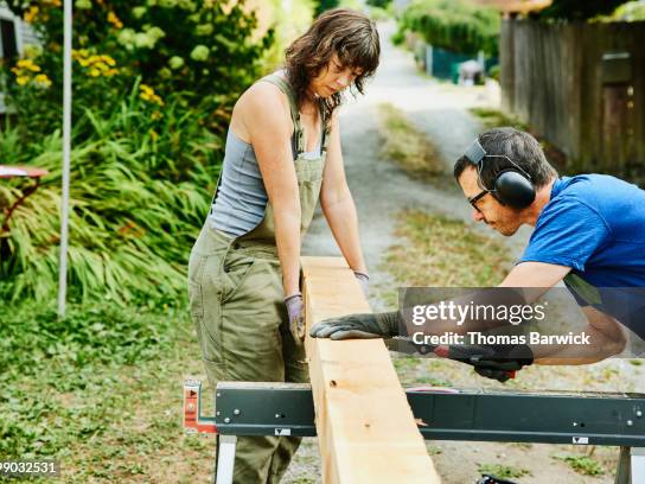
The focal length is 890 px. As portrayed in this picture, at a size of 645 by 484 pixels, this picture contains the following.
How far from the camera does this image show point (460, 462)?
4843 millimetres

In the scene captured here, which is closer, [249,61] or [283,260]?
[283,260]

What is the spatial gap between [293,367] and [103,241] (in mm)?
4545

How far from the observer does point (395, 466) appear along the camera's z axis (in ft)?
6.69

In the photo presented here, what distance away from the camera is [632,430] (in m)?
2.83

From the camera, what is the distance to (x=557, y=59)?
46.2ft

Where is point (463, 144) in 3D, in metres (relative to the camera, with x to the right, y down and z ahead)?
(2.40, -1.67, 15.21)

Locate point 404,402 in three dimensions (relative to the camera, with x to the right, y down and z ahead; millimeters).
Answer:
(229, 445, 2472)

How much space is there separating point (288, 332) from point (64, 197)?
11.9ft

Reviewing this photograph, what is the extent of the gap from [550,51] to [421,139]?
260 cm

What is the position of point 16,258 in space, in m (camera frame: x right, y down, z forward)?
(-2.51, 0.13, 7.35)

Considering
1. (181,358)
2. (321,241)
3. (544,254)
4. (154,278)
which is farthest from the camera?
(321,241)

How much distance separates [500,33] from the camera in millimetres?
19564

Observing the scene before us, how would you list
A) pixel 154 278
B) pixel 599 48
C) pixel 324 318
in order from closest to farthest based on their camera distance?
1. pixel 324 318
2. pixel 154 278
3. pixel 599 48

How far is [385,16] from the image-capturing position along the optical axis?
58.5 meters

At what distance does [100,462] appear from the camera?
454cm

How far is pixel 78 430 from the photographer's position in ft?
15.9

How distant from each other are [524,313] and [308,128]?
1.03 meters

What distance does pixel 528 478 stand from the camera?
4636 mm

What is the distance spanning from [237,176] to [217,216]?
7.4 inches

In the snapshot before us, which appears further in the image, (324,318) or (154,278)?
(154,278)

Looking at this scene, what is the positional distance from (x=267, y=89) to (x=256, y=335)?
2.97 ft
